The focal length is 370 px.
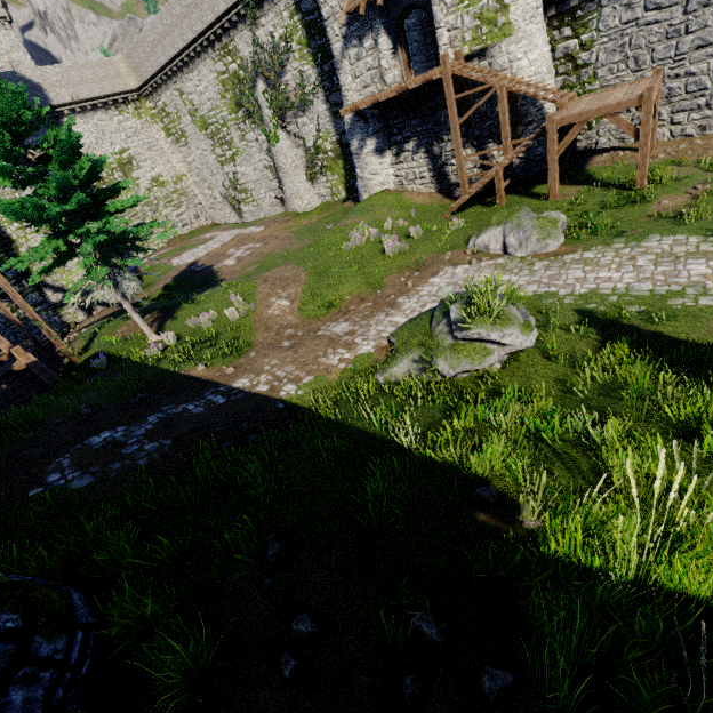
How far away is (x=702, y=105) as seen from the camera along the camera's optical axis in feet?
49.6

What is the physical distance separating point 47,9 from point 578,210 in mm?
108559

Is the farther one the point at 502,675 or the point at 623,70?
the point at 623,70

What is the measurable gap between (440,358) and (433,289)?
508 centimetres

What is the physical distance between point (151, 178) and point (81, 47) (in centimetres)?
6754

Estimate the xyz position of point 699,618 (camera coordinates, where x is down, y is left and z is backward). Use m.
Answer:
(2.51, -3.28, -3.47)

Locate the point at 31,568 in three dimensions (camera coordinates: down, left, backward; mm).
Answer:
(2990, 4582, -5154)

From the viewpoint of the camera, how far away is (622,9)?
50.1 feet

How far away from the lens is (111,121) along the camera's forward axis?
3399cm

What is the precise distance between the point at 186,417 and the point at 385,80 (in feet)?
67.2

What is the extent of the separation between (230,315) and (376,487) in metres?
12.3

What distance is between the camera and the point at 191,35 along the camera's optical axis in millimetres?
28131

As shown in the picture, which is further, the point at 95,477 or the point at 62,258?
the point at 62,258

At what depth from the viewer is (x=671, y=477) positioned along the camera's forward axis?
16.0 feet

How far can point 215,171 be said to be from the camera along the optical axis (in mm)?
36705

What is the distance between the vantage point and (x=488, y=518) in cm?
475

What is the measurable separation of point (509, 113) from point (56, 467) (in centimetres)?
2207

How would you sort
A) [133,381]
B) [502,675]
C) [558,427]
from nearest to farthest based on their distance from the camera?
[502,675] < [558,427] < [133,381]

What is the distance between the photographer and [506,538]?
447cm

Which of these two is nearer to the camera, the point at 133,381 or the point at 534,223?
the point at 133,381

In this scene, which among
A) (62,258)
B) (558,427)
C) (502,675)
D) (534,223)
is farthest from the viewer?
(62,258)

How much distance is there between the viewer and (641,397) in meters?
6.58

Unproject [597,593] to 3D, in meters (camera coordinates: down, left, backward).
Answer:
(2.47, -2.51, -3.79)
